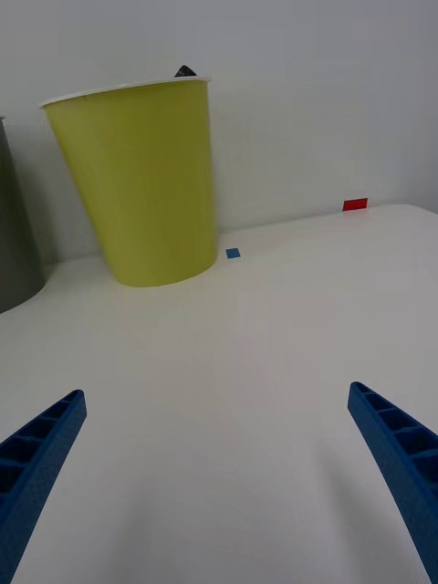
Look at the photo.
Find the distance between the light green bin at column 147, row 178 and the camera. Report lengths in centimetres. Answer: About 40.2 centimetres.
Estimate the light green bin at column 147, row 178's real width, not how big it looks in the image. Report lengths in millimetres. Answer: About 168 millimetres.
